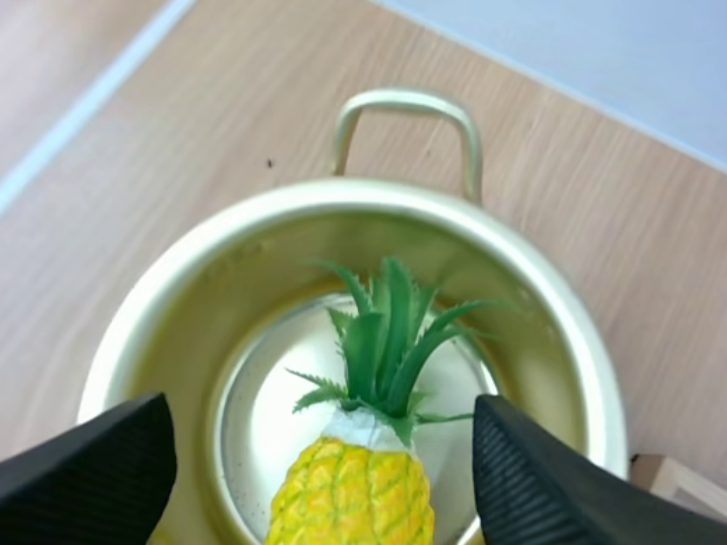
Q: depth of the pot @ <213, 292>
No need to be exact.
A: 20 centimetres from the camera.
Q: Measure the spot at <353, 151> to the pot @ <213, 292>, straight line. No need to be exact.
A: Approximately 11 centimetres.
Q: Estimate the camera's range to the pineapple @ <350, 516>. No need to be exact.
A: Close to 17 centimetres.
Q: Give an estimate of the distance between the pineapple @ <350, 516> and the spot at <74, 382>. No need to be exact.
A: Close to 15 centimetres.
